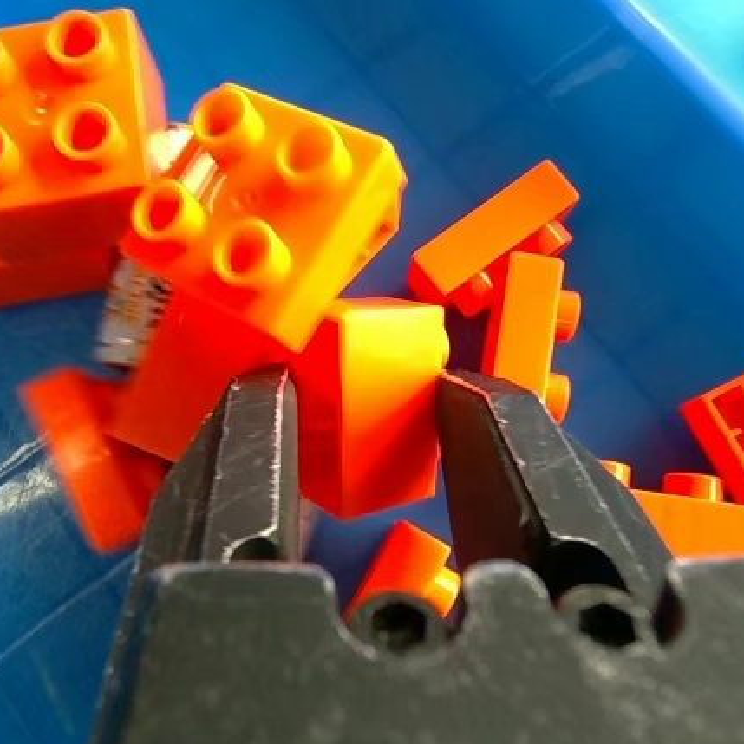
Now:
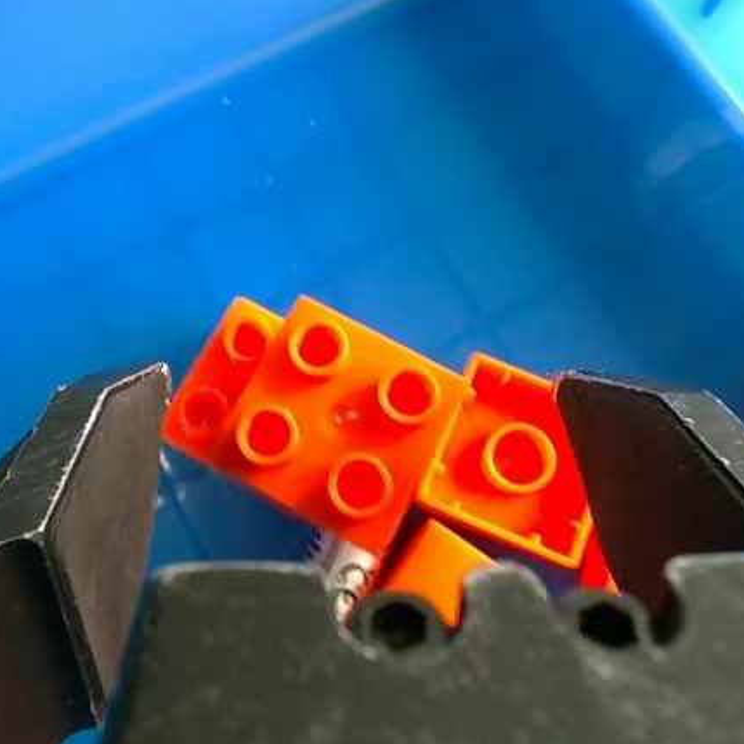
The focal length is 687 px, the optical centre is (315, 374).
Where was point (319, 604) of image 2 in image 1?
on the gripper
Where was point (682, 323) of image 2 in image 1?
[388, 23]
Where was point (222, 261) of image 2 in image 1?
out of view
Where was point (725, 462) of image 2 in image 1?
on the gripper
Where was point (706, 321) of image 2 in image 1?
[412, 17]
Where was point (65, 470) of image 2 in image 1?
on the gripper
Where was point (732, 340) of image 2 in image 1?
[438, 30]
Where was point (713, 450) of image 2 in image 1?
on the gripper
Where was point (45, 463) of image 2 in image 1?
on the gripper
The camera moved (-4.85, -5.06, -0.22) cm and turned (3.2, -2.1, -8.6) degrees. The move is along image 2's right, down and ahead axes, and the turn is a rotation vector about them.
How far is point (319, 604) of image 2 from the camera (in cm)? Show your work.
In image 1: it moves with the camera, so can't triangulate
Depth by eye: about 5.2 cm
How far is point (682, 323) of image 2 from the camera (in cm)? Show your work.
In image 1: (388, 23)
Lens distortion: small
Without the rotation = (388, 23) rotated by (-3.2, 2.1, 8.6) degrees = (459, 84)
Disparity in y = 84 - 323 = -239 px
Pixels from centre = 84 - 374 = -290 px
Depth = (focal length * move down - pixels from centre * move ahead) / disparity = (687 * (-5.06) - (-290) * (-0.22)) / (-239) = (-3476.22 - 63.8) / (-239) = -3540.02 / (-239) = 14.8 cm
